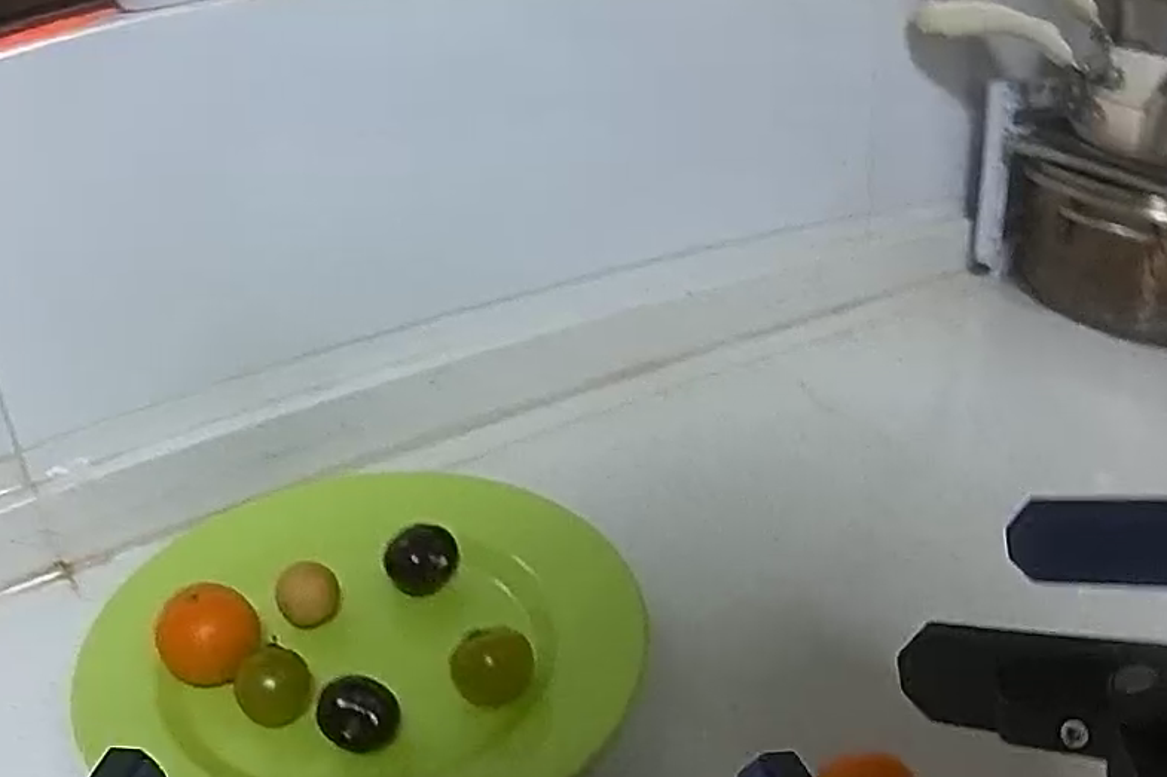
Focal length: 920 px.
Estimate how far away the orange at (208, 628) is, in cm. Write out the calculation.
True span ≈ 4.1 cm
Opposite edges: (172, 675), (237, 591)
Apparent span = sqrt((237 - 172)^2 + (675 - 591)^2) = 106 px
Depth = focal length * true span / apparent span = 920 * 4.1 / 106 = 35.6 cm
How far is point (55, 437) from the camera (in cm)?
41.3
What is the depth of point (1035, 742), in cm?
11.9
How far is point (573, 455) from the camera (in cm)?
47.3
